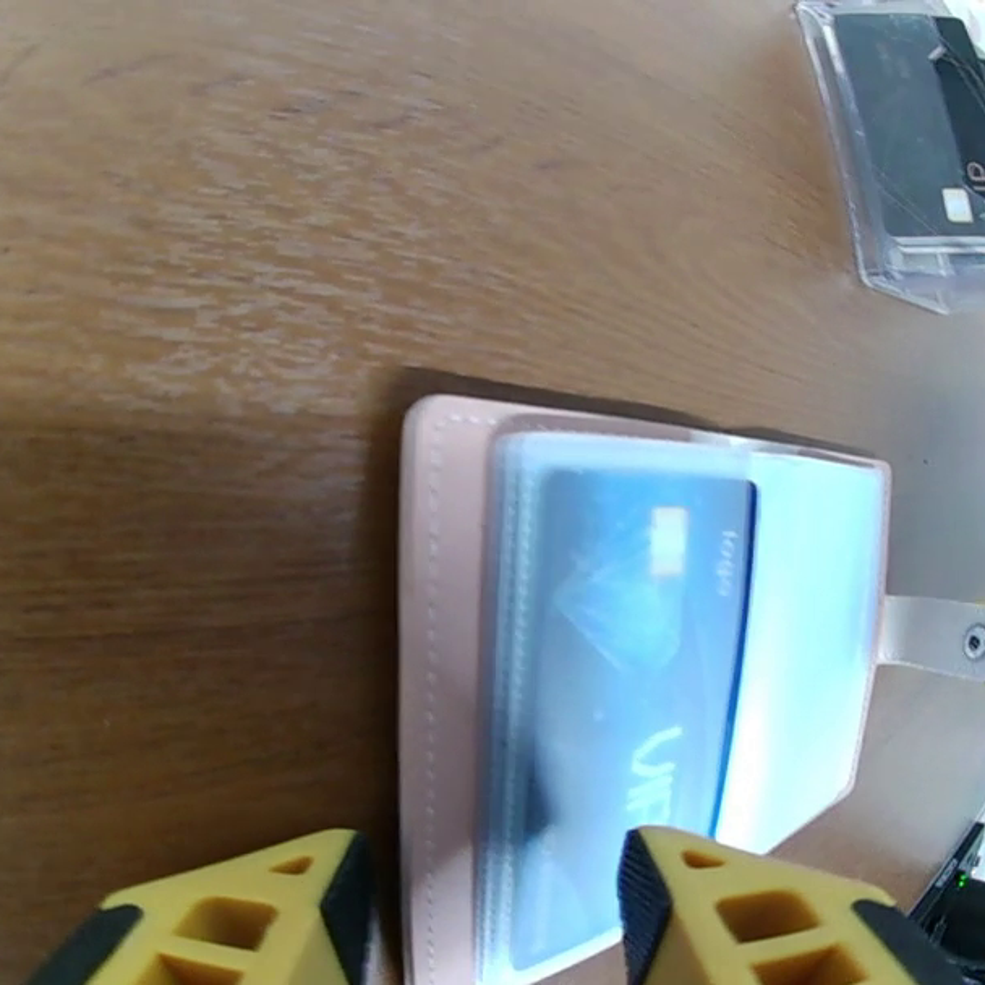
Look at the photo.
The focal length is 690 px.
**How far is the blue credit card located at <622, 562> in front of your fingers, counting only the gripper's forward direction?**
Roughly 3.3 cm ahead of the tips.

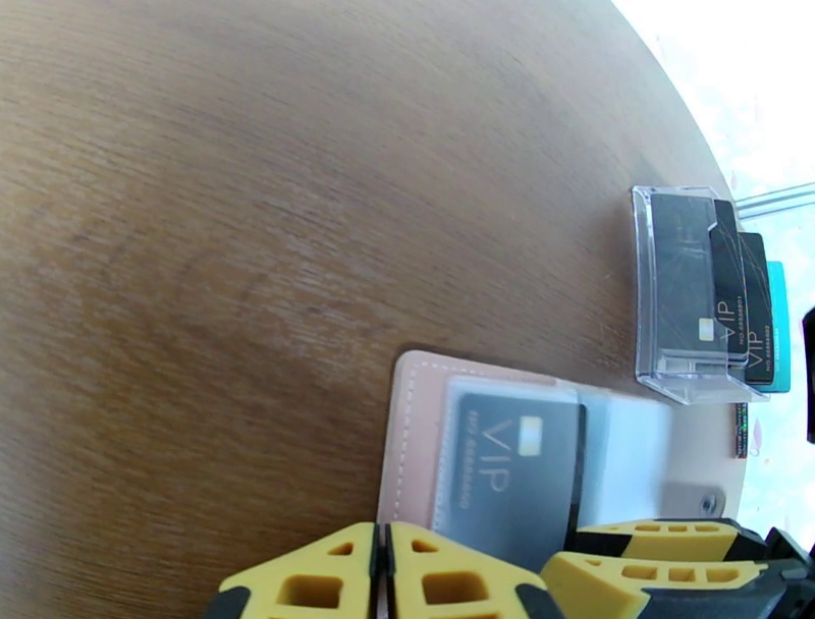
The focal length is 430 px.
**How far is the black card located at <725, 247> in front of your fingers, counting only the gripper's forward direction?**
Roughly 9.9 cm ahead of the tips.

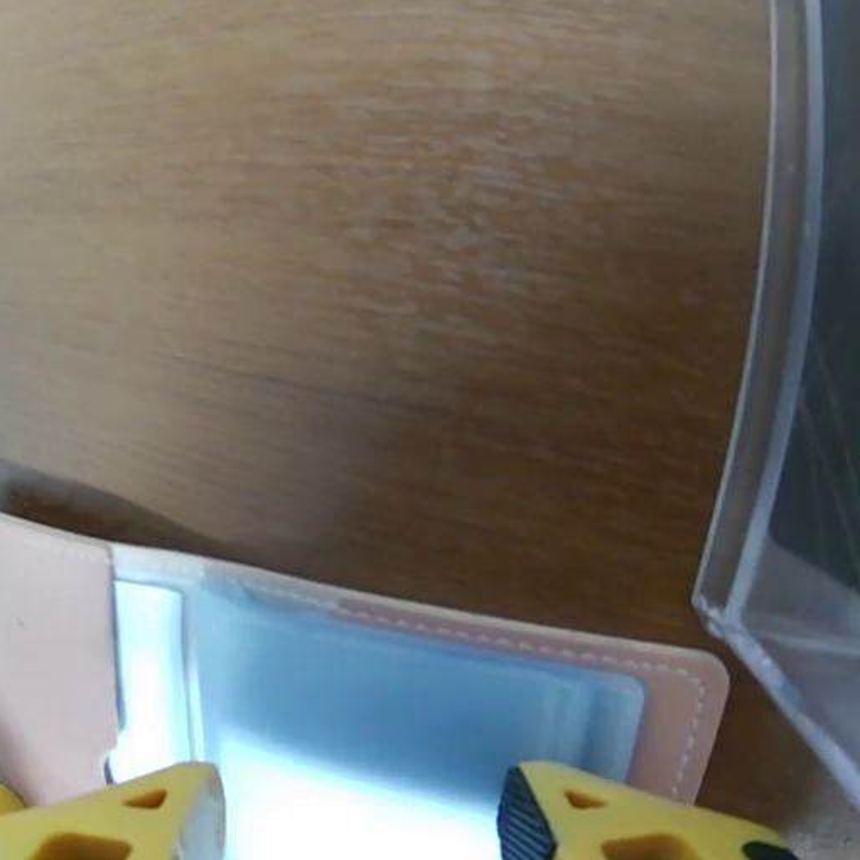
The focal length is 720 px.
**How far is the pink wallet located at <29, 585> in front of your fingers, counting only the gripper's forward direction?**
Roughly 3.9 cm ahead of the tips.

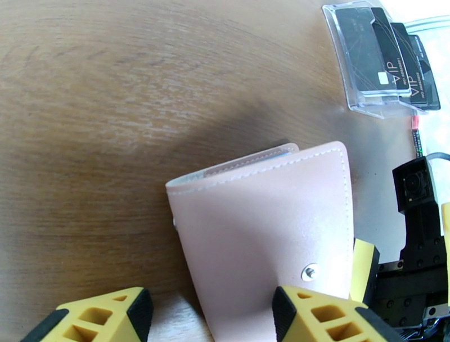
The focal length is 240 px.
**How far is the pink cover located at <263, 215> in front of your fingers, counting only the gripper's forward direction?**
Roughly 1.0 cm ahead of the tips.

